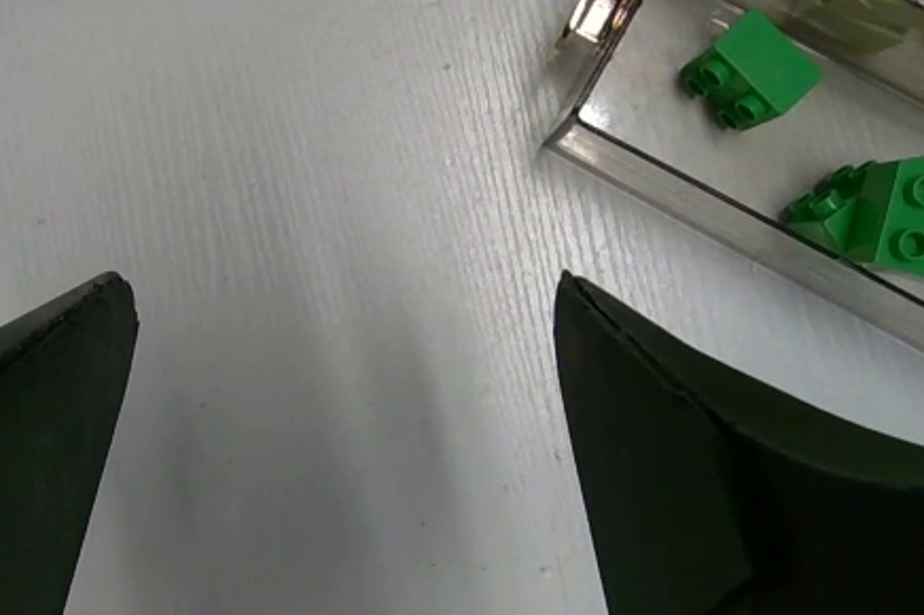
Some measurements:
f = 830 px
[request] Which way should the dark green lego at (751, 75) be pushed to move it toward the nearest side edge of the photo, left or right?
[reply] Right
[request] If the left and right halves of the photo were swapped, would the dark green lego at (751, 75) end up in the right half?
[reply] No
